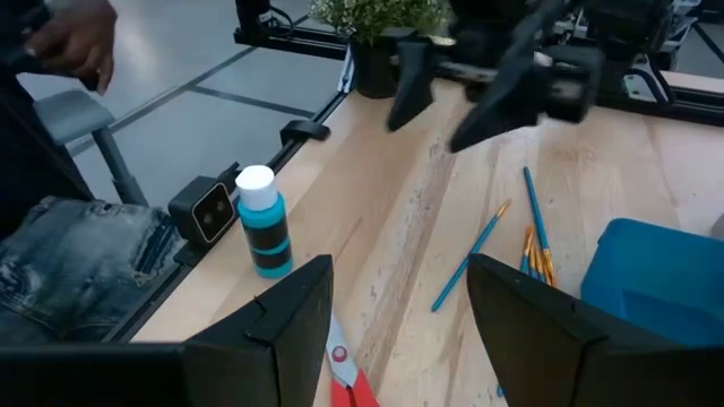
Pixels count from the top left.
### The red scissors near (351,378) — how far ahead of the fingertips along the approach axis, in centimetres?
The red scissors near (351,378) is 9.7 cm ahead.

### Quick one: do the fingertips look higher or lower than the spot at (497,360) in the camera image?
In the camera image, the fingertips appear higher than the spot at (497,360).

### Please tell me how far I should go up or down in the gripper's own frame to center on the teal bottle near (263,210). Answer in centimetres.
The up/down offset of the teal bottle near (263,210) from the tool axis, in gripper coordinates, is 4.3 cm down.

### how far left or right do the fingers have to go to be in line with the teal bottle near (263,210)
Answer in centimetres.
8.4 cm left to line up with the teal bottle near (263,210).

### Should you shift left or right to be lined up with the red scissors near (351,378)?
Going by the photo, left.

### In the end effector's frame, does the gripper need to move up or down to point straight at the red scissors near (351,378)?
To aim directly at the red scissors near (351,378), the end effector must shift, in its own frame, down.

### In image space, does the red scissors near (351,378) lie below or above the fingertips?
In the image, the red scissors near (351,378) is below the fingertips.

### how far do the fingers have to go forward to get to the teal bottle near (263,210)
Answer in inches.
6.0 in along the approach axis.

